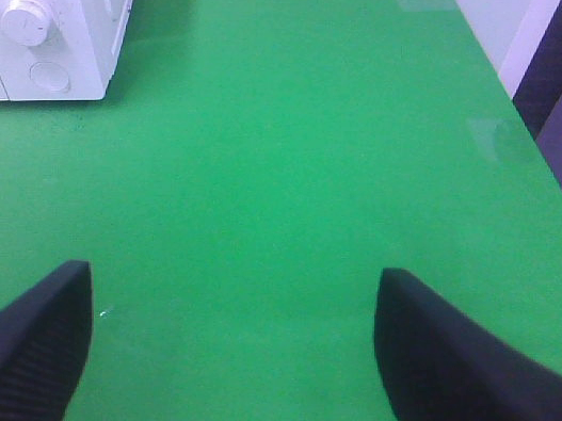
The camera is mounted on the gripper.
Someone sharing the camera's viewpoint is told to glance toward the round button at (50, 76). With 12 o'clock straight ahead, should they glance nearer 3 o'clock or 9 o'clock?
A) 9 o'clock
B) 3 o'clock
Answer: A
Would someone who claims the round button at (50, 76) lies left of the image centre be mistaken?
A) no
B) yes
Answer: A
